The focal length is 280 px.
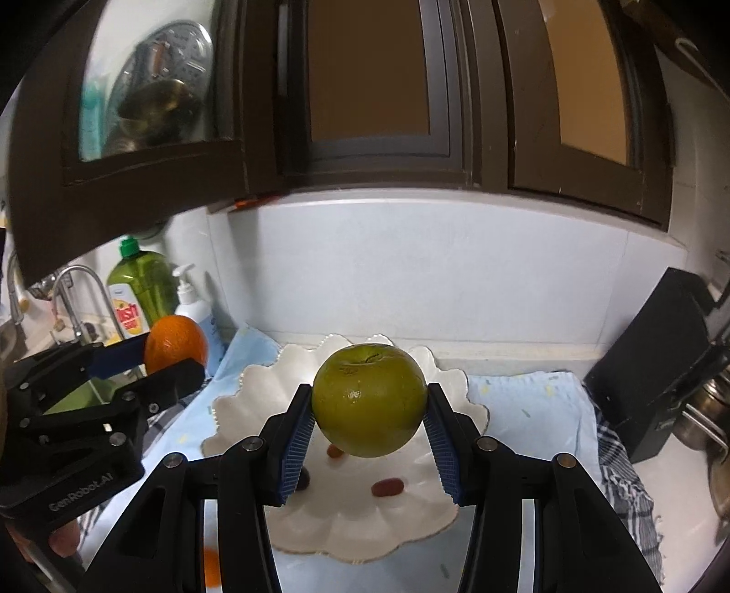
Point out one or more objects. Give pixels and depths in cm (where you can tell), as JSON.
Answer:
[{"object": "green apple", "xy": [369, 399], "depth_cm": 9.4}, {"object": "orange", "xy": [175, 344], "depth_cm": 12.3}, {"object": "light blue cloth", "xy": [534, 405], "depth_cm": 30.9}, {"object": "black knife block", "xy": [657, 378]}]

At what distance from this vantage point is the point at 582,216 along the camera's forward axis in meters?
0.27

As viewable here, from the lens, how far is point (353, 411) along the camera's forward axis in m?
0.10

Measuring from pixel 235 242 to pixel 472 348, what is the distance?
0.36 metres

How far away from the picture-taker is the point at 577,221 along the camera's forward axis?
265mm

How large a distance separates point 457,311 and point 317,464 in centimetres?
25.3

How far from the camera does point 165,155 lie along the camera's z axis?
18.1 cm

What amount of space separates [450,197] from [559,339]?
0.26 m

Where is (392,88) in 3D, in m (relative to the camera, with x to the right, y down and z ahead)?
(0.038, -0.365, 0.347)

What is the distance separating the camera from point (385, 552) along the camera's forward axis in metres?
0.14

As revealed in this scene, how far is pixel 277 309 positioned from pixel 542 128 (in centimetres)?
46.2

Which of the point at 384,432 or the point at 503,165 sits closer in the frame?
the point at 384,432

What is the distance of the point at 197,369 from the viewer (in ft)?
0.41

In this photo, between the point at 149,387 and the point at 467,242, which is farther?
the point at 467,242

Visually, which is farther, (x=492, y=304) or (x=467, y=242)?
(x=492, y=304)

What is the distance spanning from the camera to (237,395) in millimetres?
295

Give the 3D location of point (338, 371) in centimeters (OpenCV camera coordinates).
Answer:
(-1.2, 2.2, 10.5)

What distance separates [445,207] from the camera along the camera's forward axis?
293mm
